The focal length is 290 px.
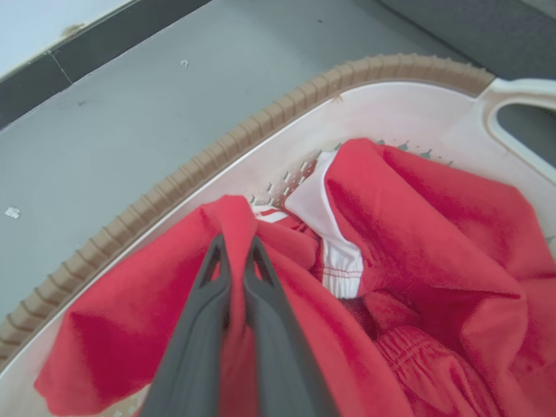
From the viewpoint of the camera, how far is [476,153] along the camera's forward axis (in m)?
0.157

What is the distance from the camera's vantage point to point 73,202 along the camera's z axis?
0.260 m

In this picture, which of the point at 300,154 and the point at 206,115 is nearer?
the point at 300,154

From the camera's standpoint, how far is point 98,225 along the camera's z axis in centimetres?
25.3

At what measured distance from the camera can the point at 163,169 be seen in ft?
0.914

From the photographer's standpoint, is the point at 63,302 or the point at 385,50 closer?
the point at 63,302

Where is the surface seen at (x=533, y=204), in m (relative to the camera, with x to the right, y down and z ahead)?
(0.125, -0.002, 0.154)

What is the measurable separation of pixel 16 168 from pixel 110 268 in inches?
10.92

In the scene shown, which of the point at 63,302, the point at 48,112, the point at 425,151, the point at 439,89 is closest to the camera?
the point at 63,302

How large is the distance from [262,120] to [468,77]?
0.307ft

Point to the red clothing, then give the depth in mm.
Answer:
(445, 234), 145 mm

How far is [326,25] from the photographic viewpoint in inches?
14.45

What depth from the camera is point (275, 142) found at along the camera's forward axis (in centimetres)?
13.3

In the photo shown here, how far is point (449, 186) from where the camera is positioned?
0.164 meters

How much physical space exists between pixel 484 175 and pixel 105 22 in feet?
1.239

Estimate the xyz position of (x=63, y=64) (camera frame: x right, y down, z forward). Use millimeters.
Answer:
(-240, -163, 291)

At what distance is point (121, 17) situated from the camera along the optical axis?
0.991 feet

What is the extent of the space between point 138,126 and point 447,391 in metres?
0.325

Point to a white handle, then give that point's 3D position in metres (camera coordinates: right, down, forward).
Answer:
[547,93], at (0.108, -0.046, 0.123)
